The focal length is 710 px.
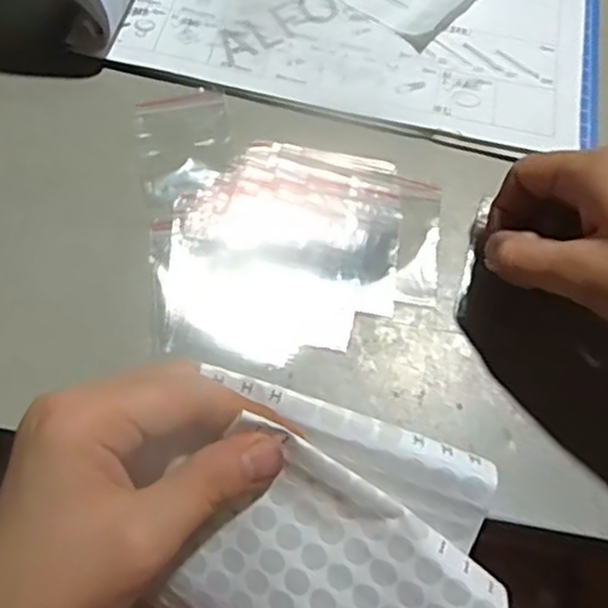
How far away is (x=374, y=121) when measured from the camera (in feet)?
1.249

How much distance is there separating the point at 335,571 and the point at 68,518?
0.363 ft

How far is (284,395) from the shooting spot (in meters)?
0.293

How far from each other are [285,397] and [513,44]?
25.8cm

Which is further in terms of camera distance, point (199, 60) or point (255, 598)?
point (199, 60)

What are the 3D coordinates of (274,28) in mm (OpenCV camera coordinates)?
(-18, -166, 401)

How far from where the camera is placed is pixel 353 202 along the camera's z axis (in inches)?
13.97

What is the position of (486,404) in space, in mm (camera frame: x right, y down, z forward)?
(79, 41, 334)

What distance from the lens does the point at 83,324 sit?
32.8 centimetres

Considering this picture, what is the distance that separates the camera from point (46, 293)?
33.1 cm

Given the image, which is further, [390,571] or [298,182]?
[298,182]

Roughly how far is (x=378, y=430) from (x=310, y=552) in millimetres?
54

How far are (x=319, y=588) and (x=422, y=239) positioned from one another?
0.162 meters

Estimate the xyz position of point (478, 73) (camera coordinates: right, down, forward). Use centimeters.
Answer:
(9.9, -13.4, 39.8)

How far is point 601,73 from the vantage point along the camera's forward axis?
41.0cm

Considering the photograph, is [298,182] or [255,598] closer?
[255,598]

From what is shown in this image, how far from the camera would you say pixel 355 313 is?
0.339m

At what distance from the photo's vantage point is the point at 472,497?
30.2 centimetres

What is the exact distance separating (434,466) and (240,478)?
7.9cm

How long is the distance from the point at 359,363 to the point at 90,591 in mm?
147

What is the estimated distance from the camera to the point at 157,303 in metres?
0.332
